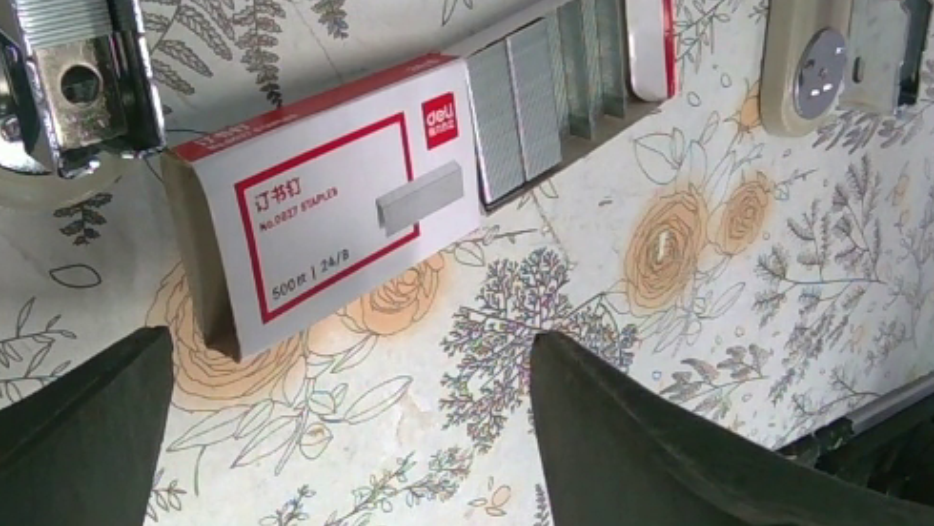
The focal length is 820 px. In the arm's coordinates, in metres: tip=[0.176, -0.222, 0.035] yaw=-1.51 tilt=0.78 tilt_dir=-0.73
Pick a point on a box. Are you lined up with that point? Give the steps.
Box: at (323, 193)
Spot straight below the gripper: (325, 326)
Offset right in the image: about 0.001 m
Offset up in the image: about 0.026 m
Image right, in the arm's axes = (cos(yaw), sin(yaw)) = (cos(-1.51), sin(-1.51)) = (0.061, -0.998)
Image up, in the arm's axes = (-sin(yaw), cos(yaw)) = (0.998, 0.061)
Move = offset right * image right + offset up * image up = 0.001 * (0.061, -0.998) + 0.026 * (0.998, 0.061) = (0.026, 0.001) m
Goal = tip + move = (0.176, -0.222) + (0.026, 0.001) = (0.202, -0.221) m
Length of the move = sqrt(0.026^2 + 0.001^2) = 0.026 m
Lined up (within 0.02 m)? 0.026 >= 0.02, so no
